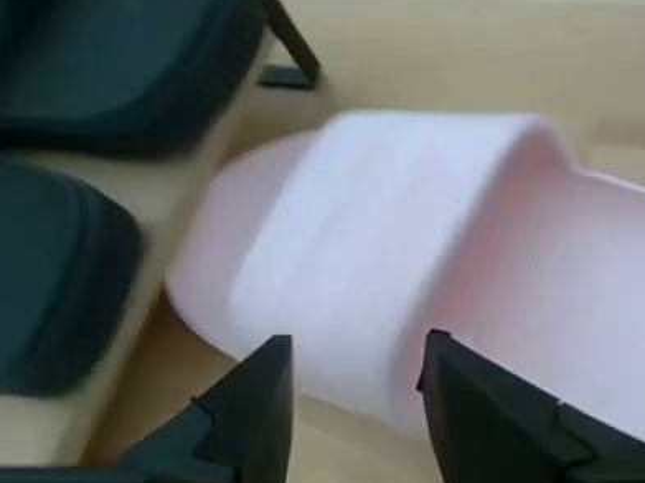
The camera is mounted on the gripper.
Q: So how far away from us is the spot at pixel column 154, row 61 in this picture?
A: 41 centimeters
B: 19 centimeters
C: 88 centimeters
D: 189 centimeters
A: B: 19 centimeters
Q: State how much farther from the camera the spot at pixel column 406, row 160 is than the spot at pixel column 164, row 450.
A: 5 centimeters
B: 1 centimeter
C: 9 centimeters
D: 2 centimeters
A: C: 9 centimeters
Q: In this picture, how far from the camera is the spot at pixel column 317, row 407?
A: 39 centimeters
B: 81 centimeters
C: 19 centimeters
A: C: 19 centimeters
Q: What's the straight distance from the spot at pixel column 164, row 450 over to the spot at pixel column 505, row 401?
A: 5 centimeters
B: 2 centimeters
A: A: 5 centimeters
Q: Looking at this photo, is the spot at pixel column 505, row 401 or the spot at pixel column 137, row 373 farther from where the picture was taken?
A: the spot at pixel column 505, row 401
B: the spot at pixel column 137, row 373
A: B: the spot at pixel column 137, row 373
Q: Give me the depth of the spot at pixel column 98, row 129.
A: 40 centimeters
B: 13 centimeters
C: 19 centimeters
D: 28 centimeters
A: C: 19 centimeters
Q: Compute the norm of the vector from the spot at pixel column 317, row 407 to the spot at pixel column 98, row 129.
A: 6 centimeters
B: 57 centimeters
C: 27 centimeters
D: 13 centimeters
A: D: 13 centimeters
